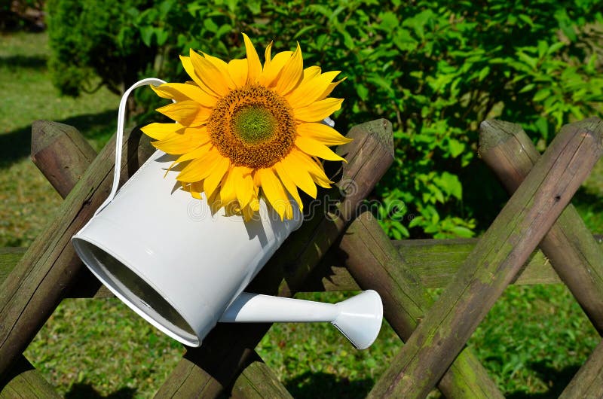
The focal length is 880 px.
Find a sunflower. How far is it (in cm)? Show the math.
Pixel: (249, 129)
Edge pixels: (144, 127), (349, 141)
Span in pixels = √((349 - 144)² + (141 - 127)²) = 205 px
Real span ≈ 20.0 cm
Depth = focal length × real span / span in pixels = 880 × 20.0 / 205 = 85.9 cm
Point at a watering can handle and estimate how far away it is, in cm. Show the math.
Pixel: (121, 136)
Edge pixels: (96, 214), (142, 79)
Span in pixels = √((142 - 96)² + (214 - 79)²) = 143 px
Real span ≈ 15.0 cm
Depth = focal length × real span / span in pixels = 880 × 15.0 / 143 = 92.3 cm
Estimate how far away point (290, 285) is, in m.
1.009
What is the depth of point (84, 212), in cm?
96.6
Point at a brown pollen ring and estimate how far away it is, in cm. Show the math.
Pixel: (249, 149)
Edge pixels: (209, 115), (295, 139)
Span in pixels = √((295 - 209)² + (139 - 115)²) = 89 px
Real span ≈ 8.6 cm
Depth = focal length × real span / span in pixels = 880 × 8.6 / 89 = 85.0 cm
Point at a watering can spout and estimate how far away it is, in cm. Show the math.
Pixel: (290, 309)
Edge pixels: (228, 306), (382, 318)
Span in pixels = √((382 - 228)² + (318 - 306)²) = 154 px
Real span ≈ 17.2 cm
Depth = focal length × real span / span in pixels = 880 × 17.2 / 154 = 98.3 cm
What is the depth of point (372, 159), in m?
1.009
